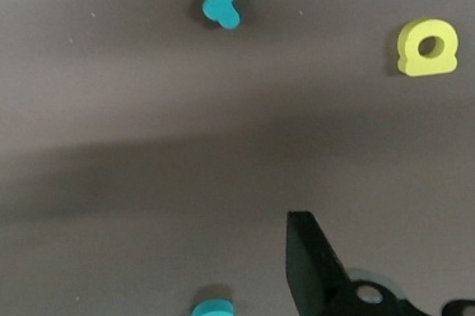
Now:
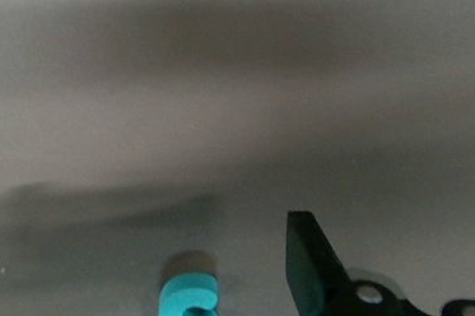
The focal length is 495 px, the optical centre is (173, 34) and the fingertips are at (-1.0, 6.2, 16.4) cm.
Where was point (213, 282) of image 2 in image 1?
[230, 306]
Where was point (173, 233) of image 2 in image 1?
[203, 272]
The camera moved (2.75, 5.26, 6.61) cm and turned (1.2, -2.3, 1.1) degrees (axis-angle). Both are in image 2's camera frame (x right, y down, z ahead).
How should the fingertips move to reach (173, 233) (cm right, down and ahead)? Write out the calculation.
Match in image 1: (203, 272)
Lens distortion: small
Corrected for the turn = (203, 272) rotated by (-1.2, 2.3, -1.1) degrees = (228, 285)
Parallax in x = 228 − 173 = 55 px
Pixels from centre = 228 − 173 = 55 px
Depth = (focal length × move right − pixels from centre × move ahead) / parallax = (495 × 2.75 − 55 × 6.61) / 55 = (1361.25 − 363.55) / 55 = 997.7 / 55 = 18.1 cm
Right of the camera = (x − centre x) × depth / focal length = (173 − 173) × 18.1 / 495 = 0.0 cm
Down from the camera = (y − centre y) × depth / focal length = (233 − 34) × 18.1 / 495 = 7.3 cm
From the fingertips = (right, down, depth) − fingertips = (0.0, 7.3, 18.1) − (-1.0, 6.2, 16.4) = (1.0, 1.1, 1.7) cm
Between the fingers? no
